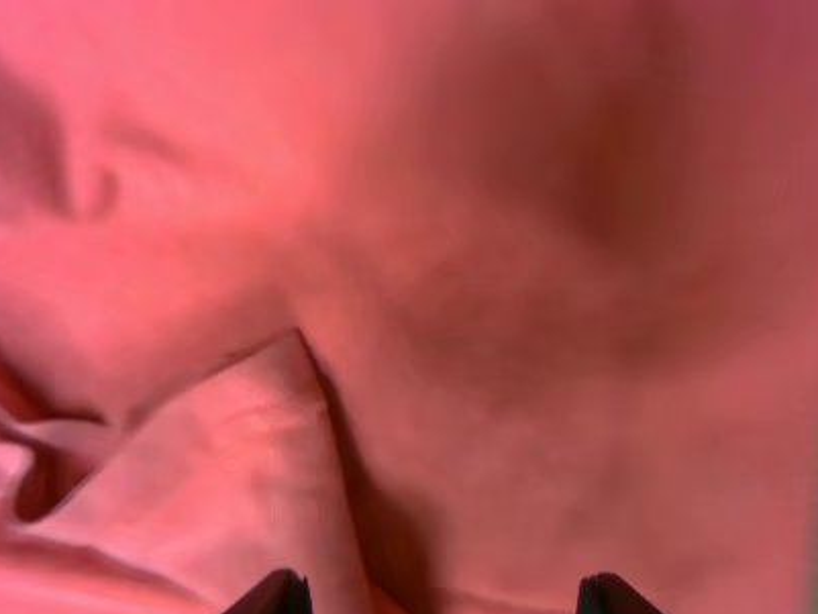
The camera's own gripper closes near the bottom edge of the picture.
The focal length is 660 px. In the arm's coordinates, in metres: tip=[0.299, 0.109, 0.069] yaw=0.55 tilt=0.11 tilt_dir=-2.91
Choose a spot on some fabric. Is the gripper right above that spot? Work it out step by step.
Fabric: at (335, 288)
Going straight down, the gripper lands at: (473, 385)
Error right in the image ≈ -0.034 m
Error up in the image ≈ 0.023 m
Image right, in the arm's axes = (cos(yaw), sin(yaw)) = (cos(0.55), sin(0.55)) = (0.853, 0.523)
Image up, in the arm's axes = (-sin(yaw), cos(yaw)) = (-0.523, 0.853)
Move = error right × image right + error up × image up = -0.034 × (0.853, 0.523) + 0.023 × (-0.523, 0.853) = (-0.041, 0.002) m
Goal = tip + move = (0.299, 0.109) + (-0.041, 0.002) = (0.258, 0.111) m
Length of the move = √((-0.041)² + 0.002²) = 0.041 m
Lined up (within 0.02 m)? 0.041 ≥ 0.02, so no
